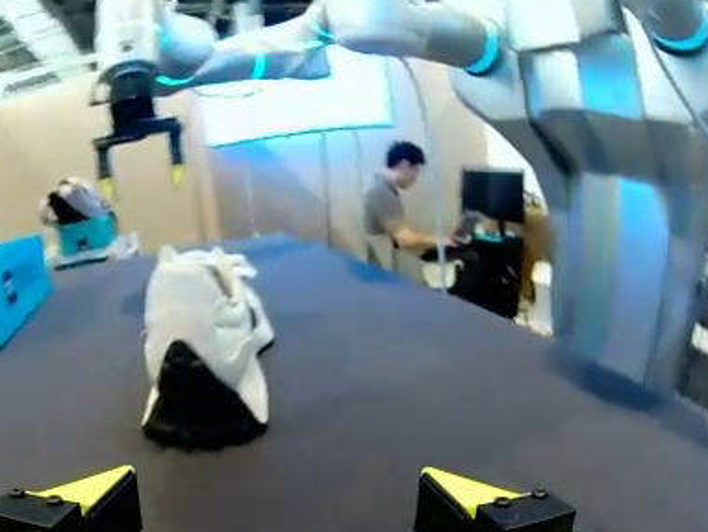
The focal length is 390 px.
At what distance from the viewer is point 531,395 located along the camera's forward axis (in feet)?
0.96

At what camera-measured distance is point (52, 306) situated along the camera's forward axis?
0.56 meters

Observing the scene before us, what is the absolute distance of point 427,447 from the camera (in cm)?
23.5

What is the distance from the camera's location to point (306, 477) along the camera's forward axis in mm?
206

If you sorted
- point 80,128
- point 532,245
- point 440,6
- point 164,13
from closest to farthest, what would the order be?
point 164,13 < point 440,6 < point 80,128 < point 532,245

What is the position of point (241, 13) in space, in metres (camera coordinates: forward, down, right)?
(4.828, -3.846, -1.426)

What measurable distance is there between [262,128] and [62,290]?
151.2cm

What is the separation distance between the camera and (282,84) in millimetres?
1894

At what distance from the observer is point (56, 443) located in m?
0.21

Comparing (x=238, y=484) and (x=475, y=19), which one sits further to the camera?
(x=475, y=19)

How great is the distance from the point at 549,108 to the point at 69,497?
2.115ft

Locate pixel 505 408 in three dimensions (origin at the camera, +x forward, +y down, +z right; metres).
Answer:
(0.277, 0.105, 0.122)

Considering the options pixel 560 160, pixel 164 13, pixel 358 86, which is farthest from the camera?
pixel 358 86

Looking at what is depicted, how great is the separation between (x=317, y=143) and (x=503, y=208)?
1271 millimetres

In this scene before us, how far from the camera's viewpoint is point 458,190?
2908 mm

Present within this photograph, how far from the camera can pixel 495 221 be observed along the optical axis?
259.1 centimetres

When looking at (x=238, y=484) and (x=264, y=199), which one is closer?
(x=238, y=484)

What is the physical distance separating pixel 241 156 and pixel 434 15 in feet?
6.41

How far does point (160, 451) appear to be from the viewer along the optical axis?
219 mm

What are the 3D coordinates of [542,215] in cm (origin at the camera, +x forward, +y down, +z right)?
(260.1, -39.7, 136.7)

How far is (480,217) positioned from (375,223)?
0.74 meters

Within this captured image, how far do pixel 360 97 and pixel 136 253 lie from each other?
1521 millimetres

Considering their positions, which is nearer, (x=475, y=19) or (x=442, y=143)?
(x=475, y=19)
